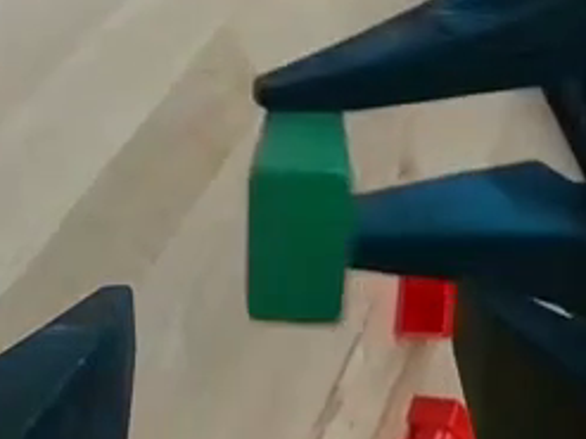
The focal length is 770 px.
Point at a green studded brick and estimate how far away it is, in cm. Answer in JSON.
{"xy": [297, 176], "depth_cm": 10.8}
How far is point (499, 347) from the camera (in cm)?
9.2
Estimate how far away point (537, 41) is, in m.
0.131
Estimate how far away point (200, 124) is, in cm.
38.4
